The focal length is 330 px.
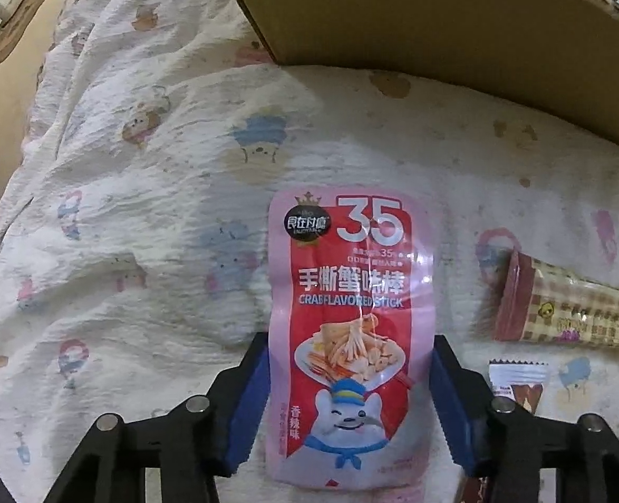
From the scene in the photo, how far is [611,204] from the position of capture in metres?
0.11

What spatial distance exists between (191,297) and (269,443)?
61 millimetres

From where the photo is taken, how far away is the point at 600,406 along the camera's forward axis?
9.4 centimetres

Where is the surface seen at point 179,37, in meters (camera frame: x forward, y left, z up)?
(0.145, 0.078, 0.121)

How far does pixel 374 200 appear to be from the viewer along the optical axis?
0.11m

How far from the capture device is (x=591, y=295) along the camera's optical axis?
0.322 feet

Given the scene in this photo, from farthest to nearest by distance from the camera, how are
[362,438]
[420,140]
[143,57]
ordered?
[143,57], [420,140], [362,438]

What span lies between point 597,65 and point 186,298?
0.546ft

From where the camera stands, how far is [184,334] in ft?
0.39

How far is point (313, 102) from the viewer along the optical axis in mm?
116

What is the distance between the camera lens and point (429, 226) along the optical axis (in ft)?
0.37

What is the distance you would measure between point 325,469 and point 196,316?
0.07 metres

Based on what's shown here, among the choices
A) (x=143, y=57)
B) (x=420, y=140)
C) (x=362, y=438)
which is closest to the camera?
(x=362, y=438)

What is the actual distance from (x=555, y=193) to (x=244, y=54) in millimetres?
153

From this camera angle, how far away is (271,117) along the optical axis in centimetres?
11.2

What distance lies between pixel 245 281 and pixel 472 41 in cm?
11.5

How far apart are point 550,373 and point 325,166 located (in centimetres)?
12.5

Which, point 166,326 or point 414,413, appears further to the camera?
point 166,326

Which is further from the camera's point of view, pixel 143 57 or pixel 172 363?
pixel 143 57

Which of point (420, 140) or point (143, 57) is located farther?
point (143, 57)

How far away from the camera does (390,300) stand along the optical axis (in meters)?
0.10

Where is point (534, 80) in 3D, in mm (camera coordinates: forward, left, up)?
(90, -84, 68)

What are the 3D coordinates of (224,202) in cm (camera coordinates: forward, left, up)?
(11.3, 3.1, 1.7)
